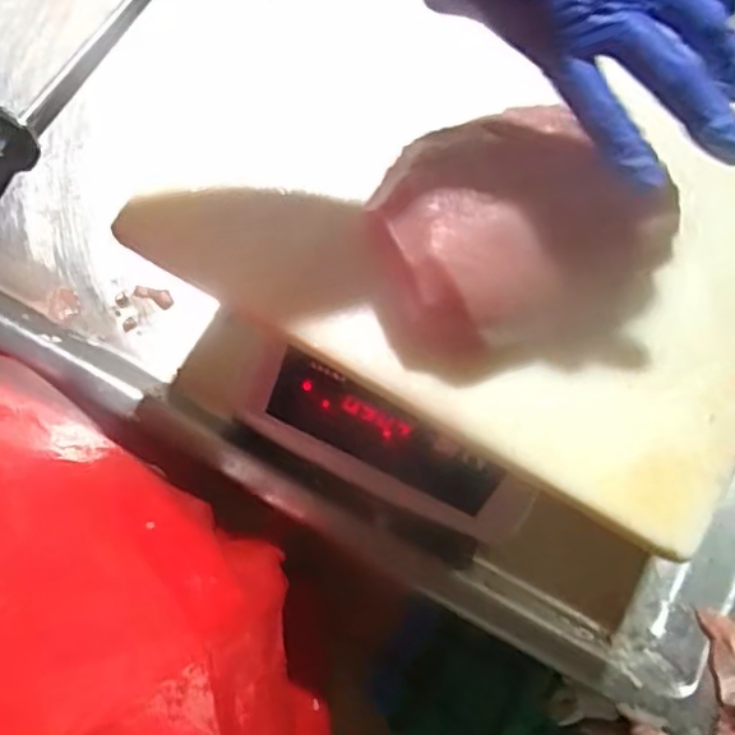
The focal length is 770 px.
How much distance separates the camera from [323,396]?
0.527 meters

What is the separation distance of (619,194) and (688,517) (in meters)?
0.172

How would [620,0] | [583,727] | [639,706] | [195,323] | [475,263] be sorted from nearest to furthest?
[620,0] < [475,263] < [639,706] < [195,323] < [583,727]

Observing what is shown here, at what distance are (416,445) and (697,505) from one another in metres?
0.177

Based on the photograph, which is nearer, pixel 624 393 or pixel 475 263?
pixel 475 263

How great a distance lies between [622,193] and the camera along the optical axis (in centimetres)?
39.9

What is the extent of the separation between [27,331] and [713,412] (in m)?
0.478

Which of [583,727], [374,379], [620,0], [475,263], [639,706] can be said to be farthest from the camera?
[583,727]

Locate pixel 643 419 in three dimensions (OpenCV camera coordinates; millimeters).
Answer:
(149, 28, 430)

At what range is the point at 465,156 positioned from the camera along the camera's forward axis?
1.330 feet

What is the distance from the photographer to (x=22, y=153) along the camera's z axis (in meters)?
0.627

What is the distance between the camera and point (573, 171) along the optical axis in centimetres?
40.0

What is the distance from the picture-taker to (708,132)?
343 mm

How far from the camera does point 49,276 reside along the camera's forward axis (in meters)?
0.618

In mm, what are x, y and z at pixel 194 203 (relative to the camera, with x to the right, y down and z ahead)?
(-100, -94, 439)

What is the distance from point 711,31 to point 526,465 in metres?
0.219

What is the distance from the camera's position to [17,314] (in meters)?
0.587

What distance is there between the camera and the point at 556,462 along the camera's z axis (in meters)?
0.422

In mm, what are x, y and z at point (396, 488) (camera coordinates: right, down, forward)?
(20, 87, 552)

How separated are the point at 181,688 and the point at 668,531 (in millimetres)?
270

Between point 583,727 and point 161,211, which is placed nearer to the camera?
point 161,211

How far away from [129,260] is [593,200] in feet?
1.255

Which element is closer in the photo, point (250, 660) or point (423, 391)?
point (250, 660)
